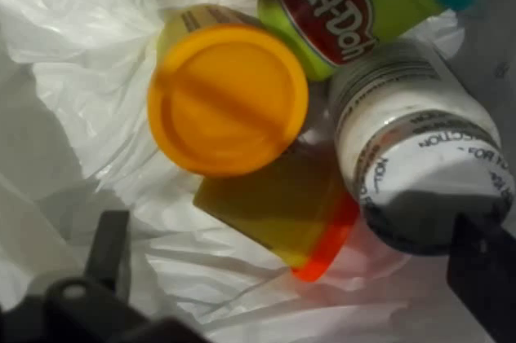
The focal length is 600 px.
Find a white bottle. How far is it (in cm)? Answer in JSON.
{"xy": [422, 156], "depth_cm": 15.8}
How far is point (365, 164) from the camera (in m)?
0.17
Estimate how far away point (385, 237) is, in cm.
16.9
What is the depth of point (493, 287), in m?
0.14
